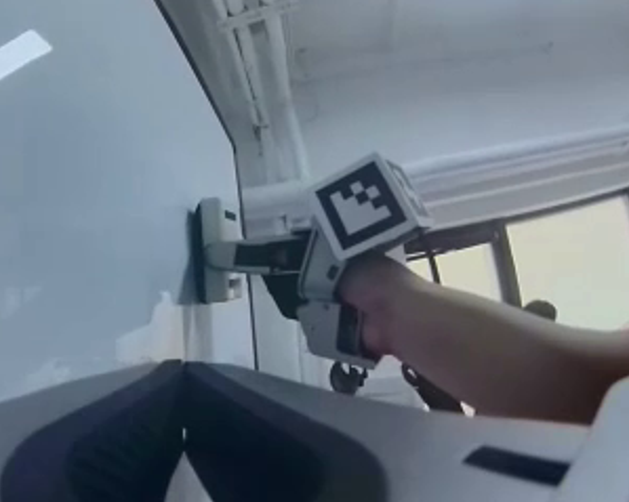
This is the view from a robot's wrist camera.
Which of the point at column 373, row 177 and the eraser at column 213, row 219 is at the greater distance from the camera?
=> The eraser at column 213, row 219.
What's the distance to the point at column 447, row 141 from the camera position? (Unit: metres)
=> 2.494 m.
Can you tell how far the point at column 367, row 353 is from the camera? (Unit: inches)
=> 11.2 in.
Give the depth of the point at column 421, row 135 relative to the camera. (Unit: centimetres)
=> 248.5 cm.
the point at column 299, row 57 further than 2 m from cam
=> Yes.
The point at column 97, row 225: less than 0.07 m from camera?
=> No.
